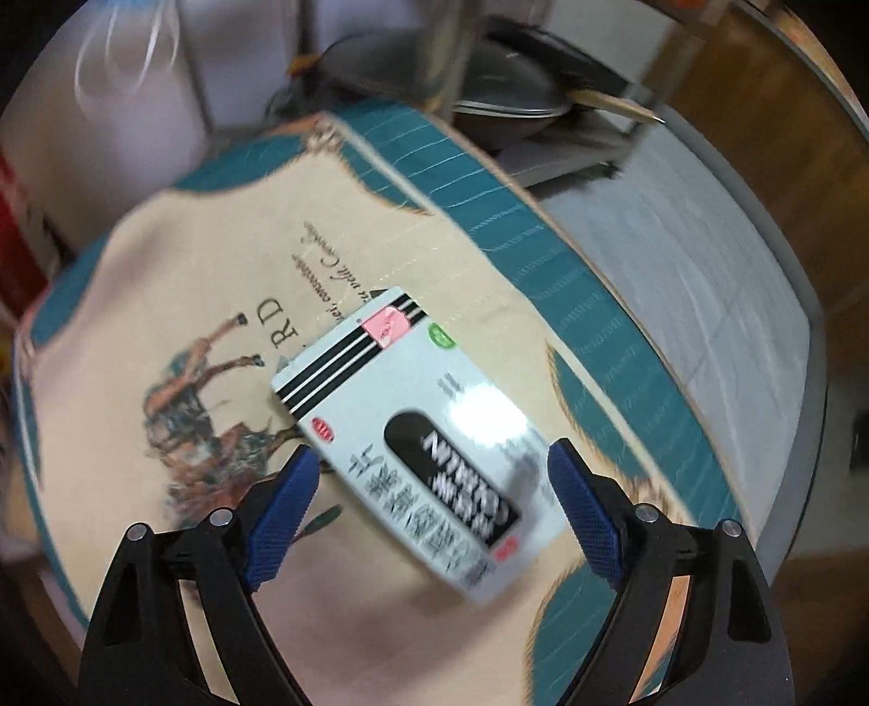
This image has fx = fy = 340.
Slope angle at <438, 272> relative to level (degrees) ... 0
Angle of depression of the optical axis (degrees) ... 70
